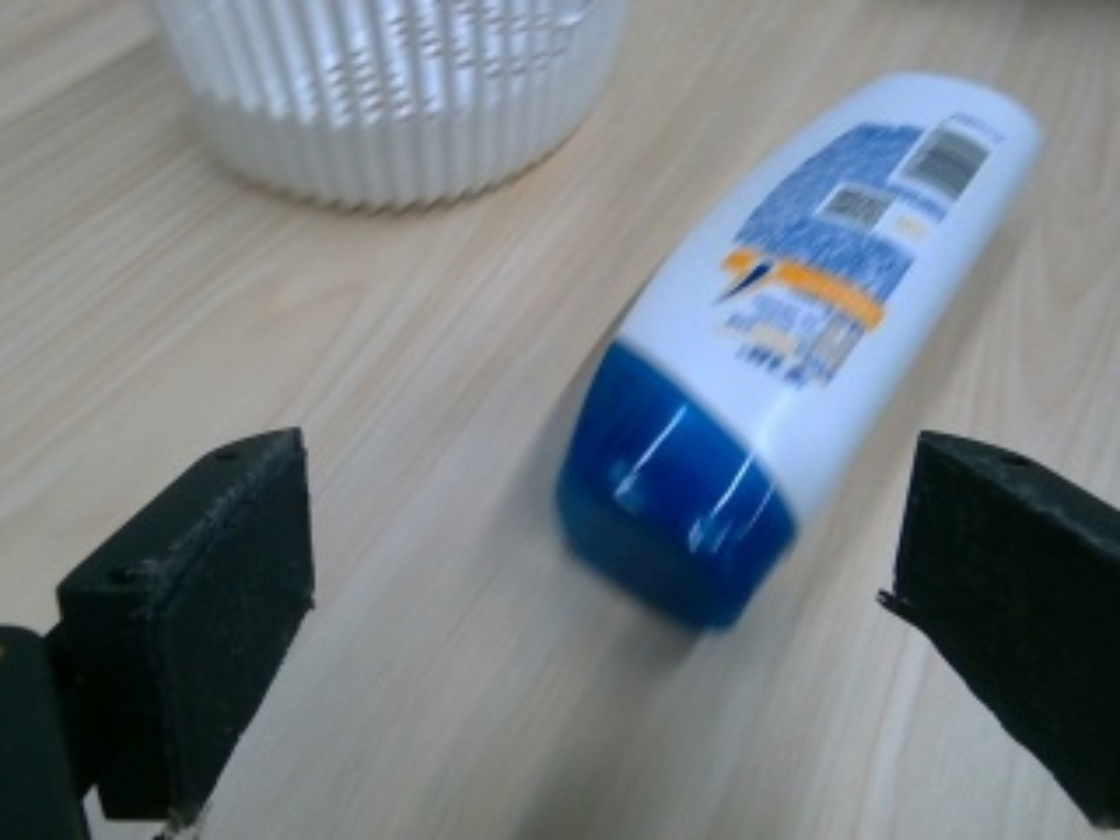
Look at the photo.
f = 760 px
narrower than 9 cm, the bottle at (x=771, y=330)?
yes
